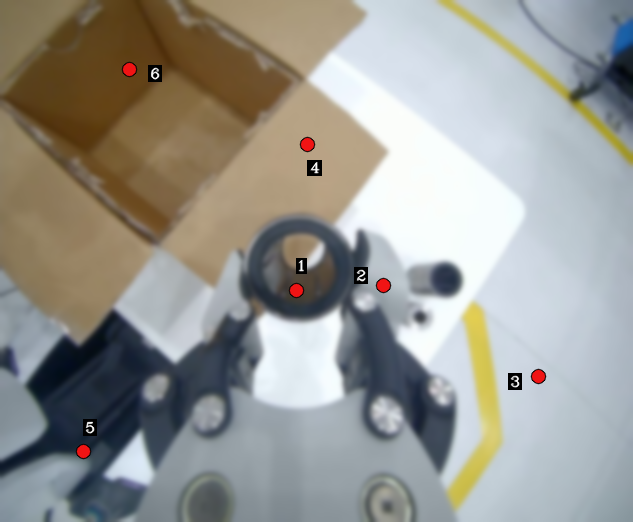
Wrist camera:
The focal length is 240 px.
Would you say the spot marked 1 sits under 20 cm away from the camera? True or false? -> true
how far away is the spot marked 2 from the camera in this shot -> approx. 9.1 cm
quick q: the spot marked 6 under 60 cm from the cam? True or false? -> true
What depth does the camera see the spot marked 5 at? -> approx. 50.9 cm
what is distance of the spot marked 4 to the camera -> approx. 24.2 cm
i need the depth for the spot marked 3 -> approx. 96.2 cm
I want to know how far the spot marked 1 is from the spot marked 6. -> approx. 48.4 cm
